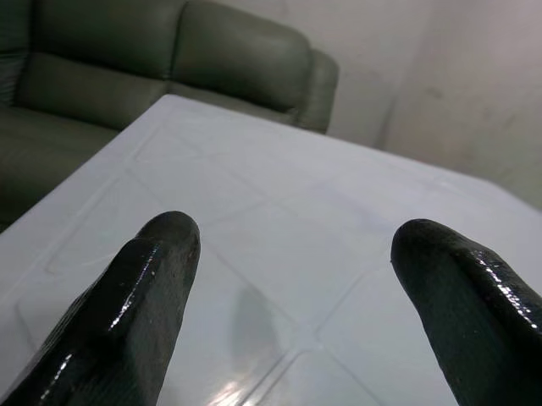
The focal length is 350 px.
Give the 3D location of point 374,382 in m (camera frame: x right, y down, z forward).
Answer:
(0.049, 0.087, 0.168)

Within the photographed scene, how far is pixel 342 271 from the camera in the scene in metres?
0.256

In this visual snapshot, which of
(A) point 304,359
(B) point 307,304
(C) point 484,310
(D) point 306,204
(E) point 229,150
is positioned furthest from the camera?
(E) point 229,150

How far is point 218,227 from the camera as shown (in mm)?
259

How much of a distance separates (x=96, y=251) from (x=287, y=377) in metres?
0.125

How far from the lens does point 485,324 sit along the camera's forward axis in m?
0.064

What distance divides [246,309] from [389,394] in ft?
0.269

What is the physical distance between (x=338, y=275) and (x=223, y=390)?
0.128 meters

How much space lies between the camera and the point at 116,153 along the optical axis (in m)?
0.330

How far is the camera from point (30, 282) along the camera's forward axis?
0.161 metres

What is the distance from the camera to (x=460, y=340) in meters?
0.072

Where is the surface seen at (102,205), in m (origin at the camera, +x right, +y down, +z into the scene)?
(-0.120, 0.000, 0.239)

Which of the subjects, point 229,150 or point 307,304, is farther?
point 229,150

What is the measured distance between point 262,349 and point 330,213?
206 millimetres

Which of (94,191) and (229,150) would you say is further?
(229,150)

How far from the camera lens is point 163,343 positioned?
75 millimetres

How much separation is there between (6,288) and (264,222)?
0.177 meters

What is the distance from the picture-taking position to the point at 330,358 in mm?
174

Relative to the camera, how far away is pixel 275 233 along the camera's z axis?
0.277 metres

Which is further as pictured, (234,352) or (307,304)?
(307,304)

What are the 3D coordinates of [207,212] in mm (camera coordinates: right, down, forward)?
(-53, 6, 275)

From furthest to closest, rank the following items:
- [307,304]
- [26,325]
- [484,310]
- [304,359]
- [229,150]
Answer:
[229,150], [307,304], [304,359], [26,325], [484,310]

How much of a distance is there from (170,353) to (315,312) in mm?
134
